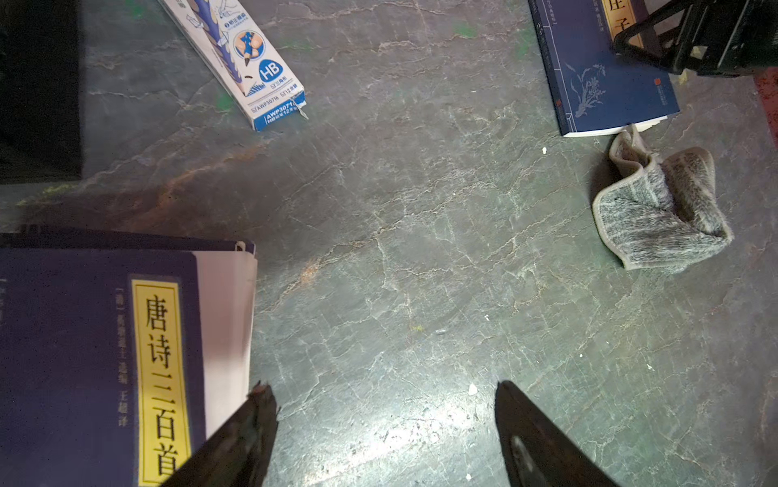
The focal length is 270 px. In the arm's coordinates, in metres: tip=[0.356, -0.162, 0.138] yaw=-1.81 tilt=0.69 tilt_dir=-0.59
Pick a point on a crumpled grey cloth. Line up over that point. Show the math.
Crumpled grey cloth: at (661, 212)
Spot straight below the gripper: (342, 339)
Error right in the picture ≈ 0.324 m
Error up in the picture ≈ 0.108 m
Picture right, in the arm's axes = (cos(yaw), sin(yaw)) = (cos(-1.81), sin(-1.81)) = (-0.237, -0.972)
Picture up, in the arm's axes = (-sin(yaw), cos(yaw)) = (0.972, -0.237)
Move = error right × picture right + error up × picture up = 0.324 × (-0.237, -0.972) + 0.108 × (0.972, -0.237) = (0.028, -0.341) m
Target = tip + move = (0.356, -0.162) + (0.028, -0.341) = (0.384, -0.503) m
Distance to move = √(0.028² + (-0.341)²) = 0.342 m
Lined up before the move (within 0.02 m)? 0.342 ≥ 0.02, so no
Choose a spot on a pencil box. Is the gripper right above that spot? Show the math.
Pencil box: at (248, 55)
Spot straight below the gripper: (342, 339)
Error right in the picture ≈ -0.078 m
Error up in the picture ≈ 0.203 m
Picture right, in the arm's axes = (cos(yaw), sin(yaw)) = (cos(-1.81), sin(-1.81)) = (-0.237, -0.972)
Picture up, in the arm's axes = (-sin(yaw), cos(yaw)) = (0.972, -0.237)
Move = error right × picture right + error up × picture up = -0.078 × (-0.237, -0.972) + 0.203 × (0.972, -0.237) = (0.216, 0.028) m
Target = tip + move = (0.356, -0.162) + (0.216, 0.028) = (0.572, -0.134) m
Distance to move = √(0.216² + 0.028²) = 0.218 m
Lined up (within 0.02 m)? 0.218 ≥ 0.02, so no
